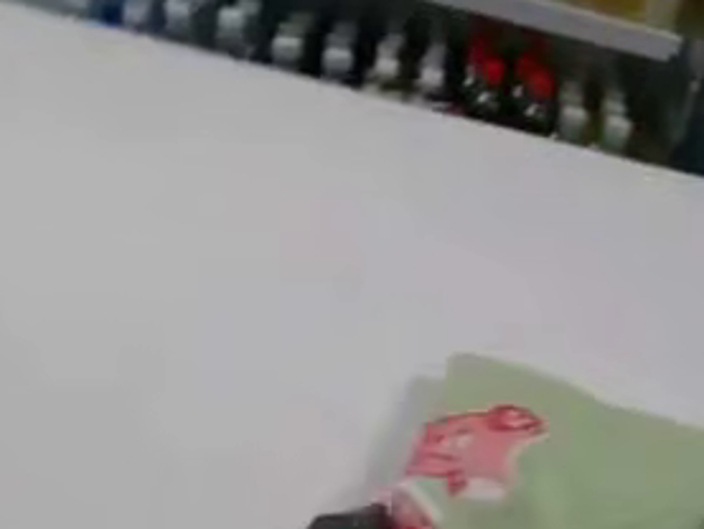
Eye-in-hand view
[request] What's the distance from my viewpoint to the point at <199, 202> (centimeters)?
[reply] 40.2 cm.
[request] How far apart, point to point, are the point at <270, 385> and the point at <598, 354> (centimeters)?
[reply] 14.0 cm.
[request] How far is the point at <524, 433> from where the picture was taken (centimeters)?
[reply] 28.5 cm.
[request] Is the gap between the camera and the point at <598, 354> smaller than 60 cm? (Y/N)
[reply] Y.
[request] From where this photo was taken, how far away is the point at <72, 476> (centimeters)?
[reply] 25.9 cm.
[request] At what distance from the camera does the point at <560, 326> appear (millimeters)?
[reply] 361 mm.
